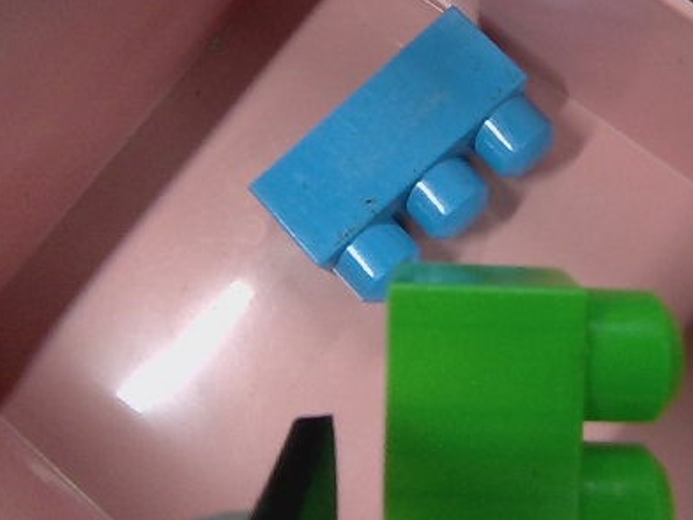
whats the distance to the pink box located at [115, 335] from the gripper fingers
Answer in a sentence.
=> The pink box located at [115, 335] sits 19.6 centimetres from the gripper's fingertips.
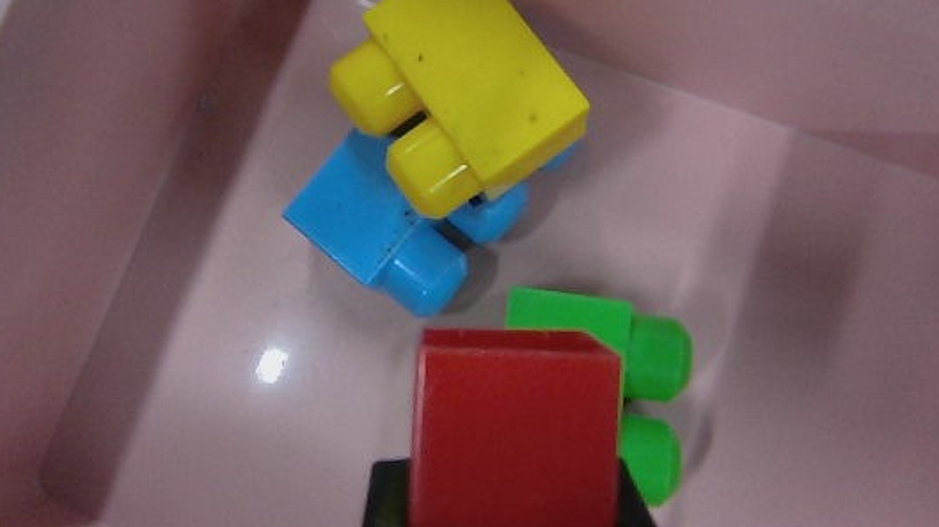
whats the distance to the pink box located at [135, 398] from the gripper fingers
Answer in a sentence.
=> The pink box located at [135, 398] sits 18.5 centimetres from the gripper's fingertips.
